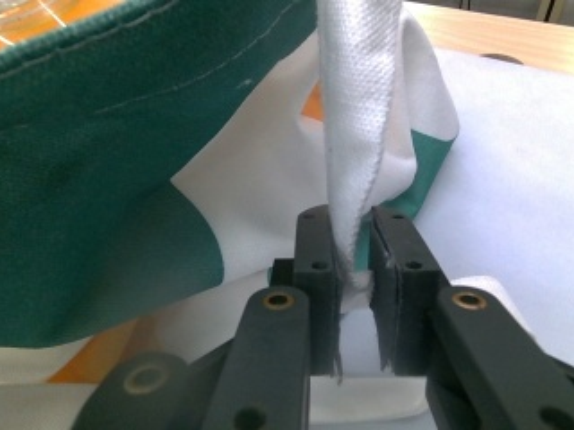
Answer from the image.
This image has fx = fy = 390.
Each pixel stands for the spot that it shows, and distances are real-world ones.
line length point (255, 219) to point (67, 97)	11.0 centimeters.
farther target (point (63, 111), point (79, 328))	Point (79, 328).
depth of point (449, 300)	6.8 centimeters.
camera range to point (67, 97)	6.9 centimeters.
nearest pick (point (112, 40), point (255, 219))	Point (112, 40).
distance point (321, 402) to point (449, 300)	12.2 centimeters.
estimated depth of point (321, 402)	17.0 centimeters.
